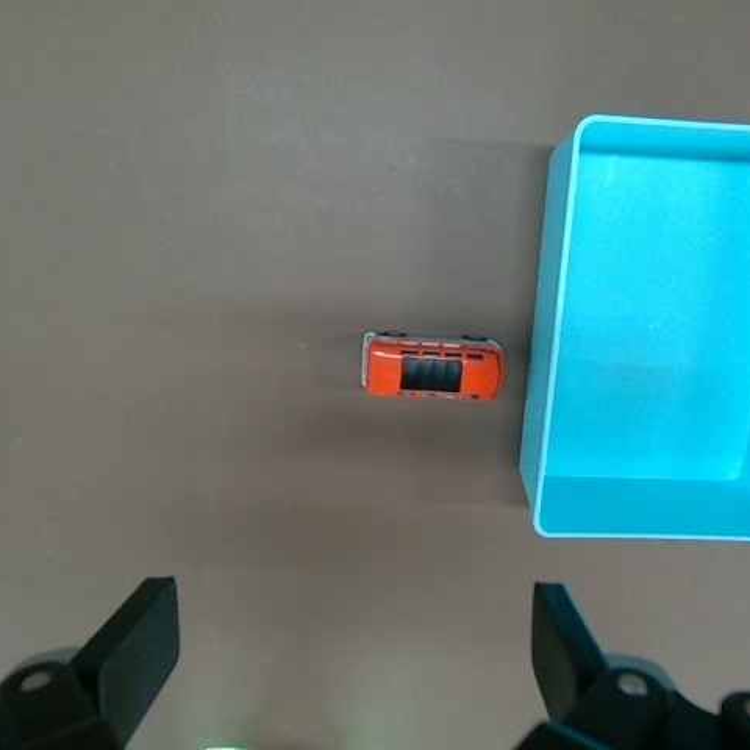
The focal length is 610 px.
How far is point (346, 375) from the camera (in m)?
0.552
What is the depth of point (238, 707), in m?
0.643
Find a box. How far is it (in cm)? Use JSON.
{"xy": [714, 257], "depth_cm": 53.2}
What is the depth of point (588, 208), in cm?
51.9
